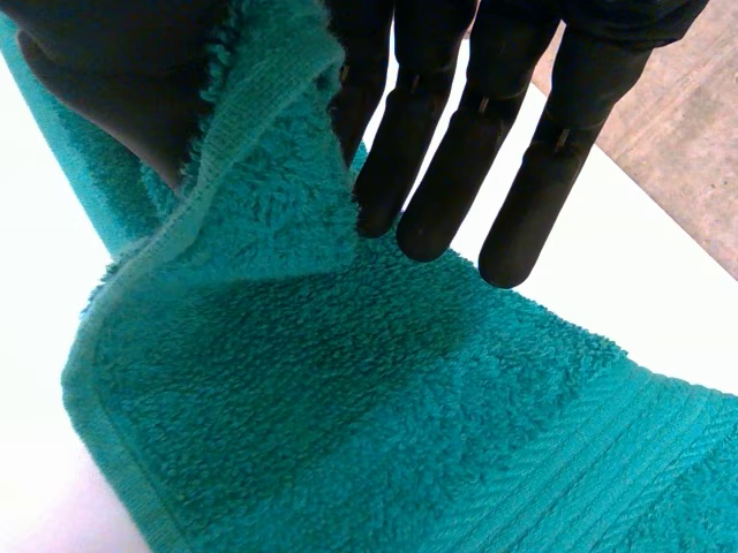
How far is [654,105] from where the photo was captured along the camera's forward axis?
0.57 m

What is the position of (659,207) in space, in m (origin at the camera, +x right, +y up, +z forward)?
(0.369, 0.081, 0.565)

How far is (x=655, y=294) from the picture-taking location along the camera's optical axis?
36.7 centimetres

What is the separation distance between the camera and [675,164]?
56.4 centimetres

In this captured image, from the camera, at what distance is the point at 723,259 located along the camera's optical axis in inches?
21.28

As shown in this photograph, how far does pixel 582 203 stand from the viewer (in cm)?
42.1

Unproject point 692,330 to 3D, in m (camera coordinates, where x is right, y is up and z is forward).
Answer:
(0.262, -0.046, 0.360)

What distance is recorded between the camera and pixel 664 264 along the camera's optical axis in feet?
1.41

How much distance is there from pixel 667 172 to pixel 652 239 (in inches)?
6.64

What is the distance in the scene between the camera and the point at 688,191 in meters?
0.56

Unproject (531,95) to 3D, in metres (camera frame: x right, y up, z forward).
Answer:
(0.229, 0.245, 0.624)

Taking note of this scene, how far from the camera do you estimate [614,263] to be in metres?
0.37

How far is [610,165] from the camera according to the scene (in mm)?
580
